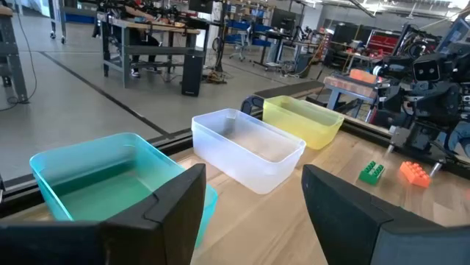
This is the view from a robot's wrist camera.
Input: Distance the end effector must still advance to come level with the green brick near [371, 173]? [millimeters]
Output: Still 319mm.
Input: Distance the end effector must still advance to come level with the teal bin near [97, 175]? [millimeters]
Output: Still 190mm.
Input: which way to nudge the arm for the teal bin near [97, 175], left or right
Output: Looks like left.
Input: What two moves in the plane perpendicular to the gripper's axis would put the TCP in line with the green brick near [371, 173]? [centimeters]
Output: It's 25.5cm right and 17.6cm down in the gripper's frame.
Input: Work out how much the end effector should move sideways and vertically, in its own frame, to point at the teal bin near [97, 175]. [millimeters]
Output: Aligning the claw with the teal bin near [97, 175] in the gripper's frame takes 203mm left and 108mm down.
